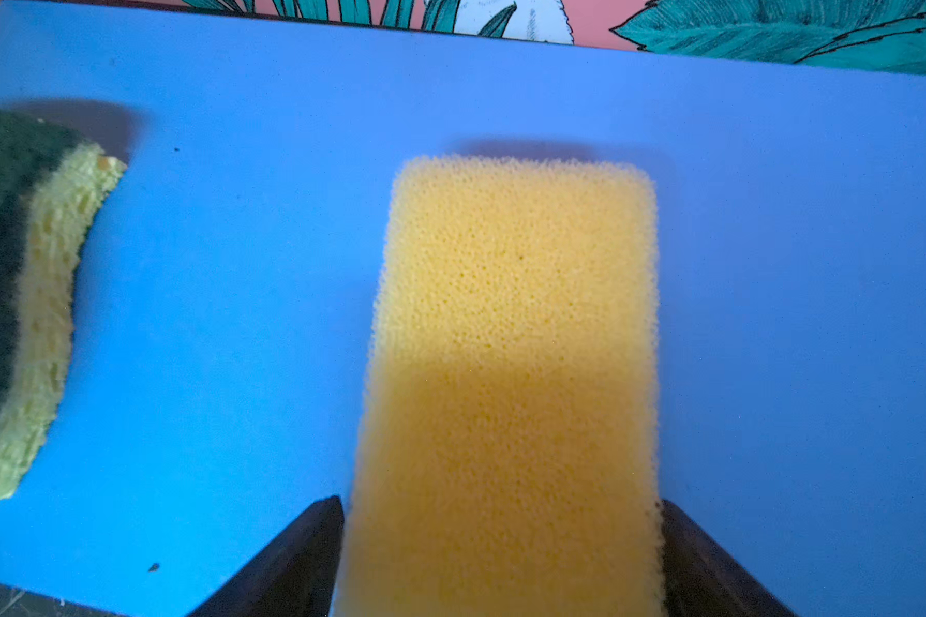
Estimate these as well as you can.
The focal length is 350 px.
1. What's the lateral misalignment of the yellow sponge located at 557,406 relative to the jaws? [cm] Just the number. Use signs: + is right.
1.7
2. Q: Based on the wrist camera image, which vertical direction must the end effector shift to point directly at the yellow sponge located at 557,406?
up
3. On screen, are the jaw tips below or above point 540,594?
above
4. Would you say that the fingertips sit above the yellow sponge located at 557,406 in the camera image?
no
